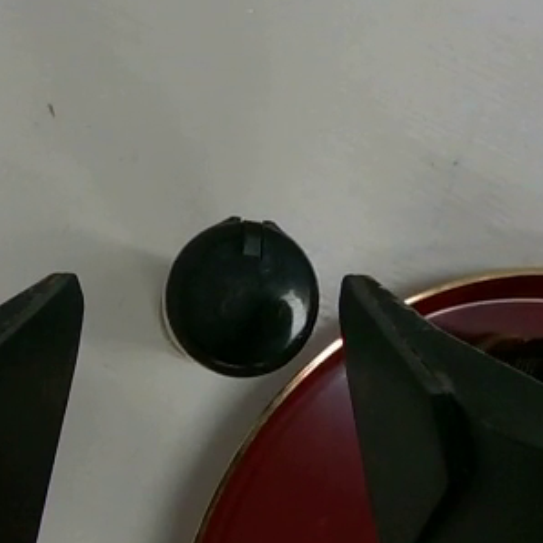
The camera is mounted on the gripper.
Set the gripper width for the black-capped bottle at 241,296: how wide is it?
Around 4.1 cm across.

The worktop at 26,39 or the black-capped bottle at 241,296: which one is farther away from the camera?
Farther: the worktop

